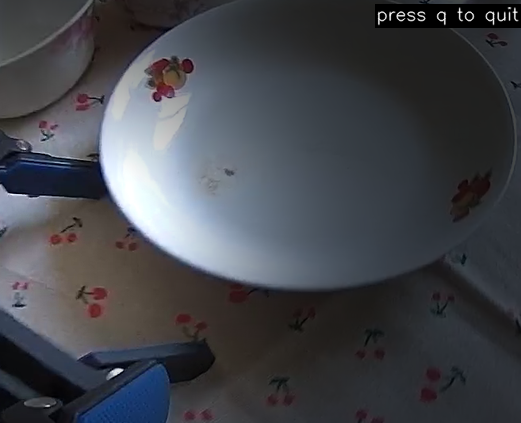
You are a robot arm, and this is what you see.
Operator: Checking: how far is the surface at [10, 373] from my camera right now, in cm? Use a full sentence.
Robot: From the viewpoint of this photo, the surface at [10, 373] is 16.4 cm away.
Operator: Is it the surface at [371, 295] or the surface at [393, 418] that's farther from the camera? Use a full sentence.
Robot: Depth comparison of the surface at [371, 295] and the surface at [393, 418]: the farther is the surface at [371, 295].
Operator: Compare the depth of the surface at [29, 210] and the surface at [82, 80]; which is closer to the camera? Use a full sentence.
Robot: Of the surface at [29, 210] and the surface at [82, 80], nearest the camera position is the surface at [29, 210].
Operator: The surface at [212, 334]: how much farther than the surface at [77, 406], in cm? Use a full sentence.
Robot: From the camera, the surface at [212, 334] is more distant than the surface at [77, 406] by 12.7 cm.
